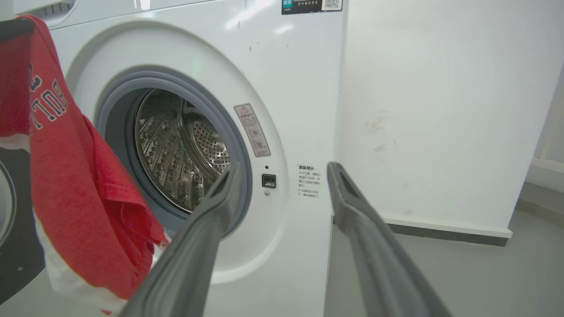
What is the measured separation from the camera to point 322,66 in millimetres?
251

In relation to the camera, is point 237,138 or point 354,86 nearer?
point 237,138

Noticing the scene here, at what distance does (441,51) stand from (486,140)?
34.8 cm

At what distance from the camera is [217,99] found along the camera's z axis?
1.056ft

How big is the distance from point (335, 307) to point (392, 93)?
72.9 centimetres

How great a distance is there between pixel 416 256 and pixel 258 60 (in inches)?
34.22

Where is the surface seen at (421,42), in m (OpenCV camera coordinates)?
(0.468, -0.378, 0.703)

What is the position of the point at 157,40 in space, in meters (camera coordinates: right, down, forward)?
(-0.181, -0.172, 0.315)

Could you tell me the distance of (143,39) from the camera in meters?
0.322

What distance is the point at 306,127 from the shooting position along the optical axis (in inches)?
10.97

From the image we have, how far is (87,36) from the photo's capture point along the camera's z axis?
33.5 cm

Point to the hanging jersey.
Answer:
(75, 184)

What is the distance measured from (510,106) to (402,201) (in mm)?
479

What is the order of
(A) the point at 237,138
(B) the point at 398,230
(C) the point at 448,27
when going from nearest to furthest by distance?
1. (A) the point at 237,138
2. (C) the point at 448,27
3. (B) the point at 398,230

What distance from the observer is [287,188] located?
12.54 inches

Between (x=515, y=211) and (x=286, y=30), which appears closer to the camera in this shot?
(x=286, y=30)

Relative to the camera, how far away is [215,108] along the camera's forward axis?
1.067 ft

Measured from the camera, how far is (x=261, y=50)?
264 millimetres
